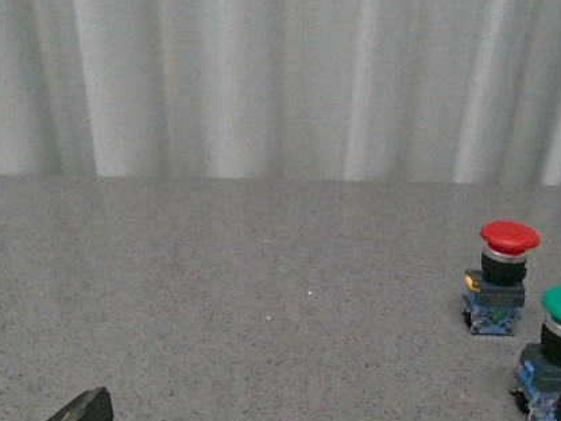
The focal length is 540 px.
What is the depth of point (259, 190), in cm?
65.0
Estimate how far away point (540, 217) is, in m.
0.59
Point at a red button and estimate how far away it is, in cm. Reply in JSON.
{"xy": [509, 238], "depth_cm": 35.1}
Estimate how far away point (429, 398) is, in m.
0.33
